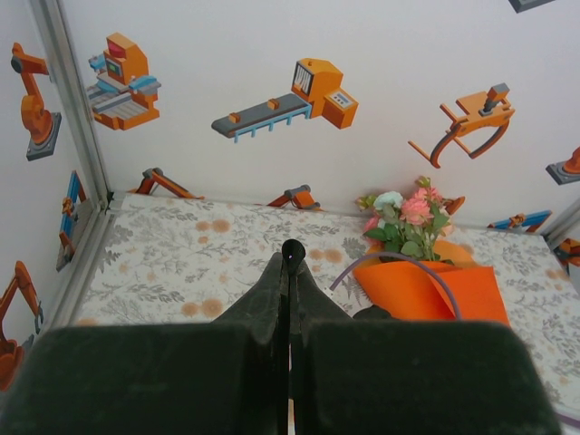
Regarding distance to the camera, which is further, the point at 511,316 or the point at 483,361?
the point at 511,316

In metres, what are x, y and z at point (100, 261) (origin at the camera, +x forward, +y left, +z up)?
(0.698, 0.369, -0.085)

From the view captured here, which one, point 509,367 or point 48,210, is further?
point 48,210

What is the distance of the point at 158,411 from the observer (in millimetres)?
29

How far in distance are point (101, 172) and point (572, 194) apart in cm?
115.7

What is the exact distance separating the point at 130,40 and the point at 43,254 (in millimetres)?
404

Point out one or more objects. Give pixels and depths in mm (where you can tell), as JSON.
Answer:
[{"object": "purple-grey cable", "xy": [423, 267]}, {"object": "orange paper", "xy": [426, 292], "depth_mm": 687}]

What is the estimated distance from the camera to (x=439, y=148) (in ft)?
2.59

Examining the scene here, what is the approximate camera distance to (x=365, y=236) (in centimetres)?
81.1

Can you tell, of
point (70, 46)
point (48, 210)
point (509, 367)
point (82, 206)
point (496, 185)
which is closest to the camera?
point (509, 367)

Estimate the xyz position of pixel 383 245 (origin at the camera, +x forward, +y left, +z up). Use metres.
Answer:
(0.812, -0.223, -0.062)

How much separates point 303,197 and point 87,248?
19.50 inches

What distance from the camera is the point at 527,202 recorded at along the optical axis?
92.8cm

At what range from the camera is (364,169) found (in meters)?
0.83

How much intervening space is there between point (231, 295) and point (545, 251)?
2.757ft

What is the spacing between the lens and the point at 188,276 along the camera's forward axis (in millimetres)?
709

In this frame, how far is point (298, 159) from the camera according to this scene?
2.630 feet

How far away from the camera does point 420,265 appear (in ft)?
2.33
